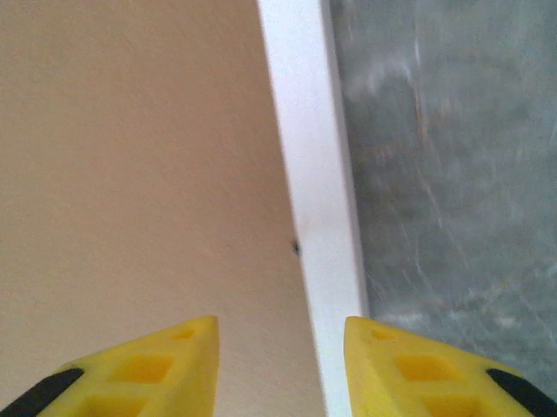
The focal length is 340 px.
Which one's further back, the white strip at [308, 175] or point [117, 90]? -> point [117, 90]
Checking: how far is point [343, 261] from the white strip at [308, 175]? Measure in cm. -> ~3.5cm
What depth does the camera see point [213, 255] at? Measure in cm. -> ~15.4cm
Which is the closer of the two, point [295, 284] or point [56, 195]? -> point [295, 284]
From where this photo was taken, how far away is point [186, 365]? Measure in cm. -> ~6.6cm
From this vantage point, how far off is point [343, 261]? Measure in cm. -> ~12.9cm
